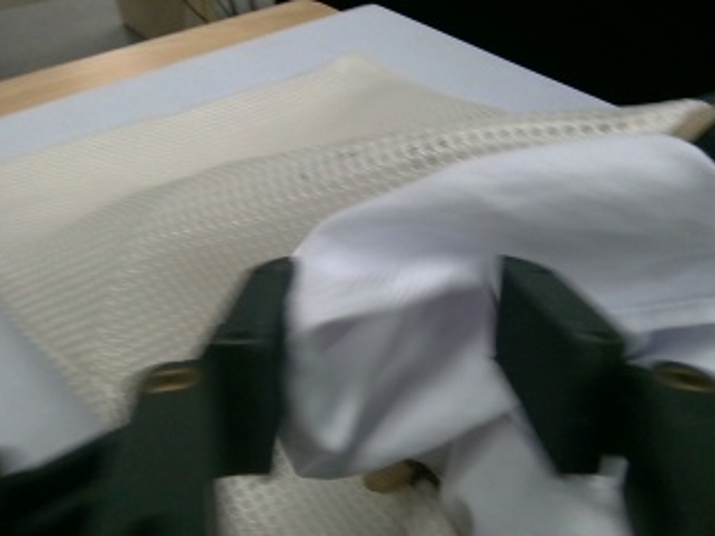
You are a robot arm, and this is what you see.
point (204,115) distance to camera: 13 inches
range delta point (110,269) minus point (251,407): 6 inches
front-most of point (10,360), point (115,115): point (10,360)
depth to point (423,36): 17 inches
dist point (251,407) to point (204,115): 11 inches
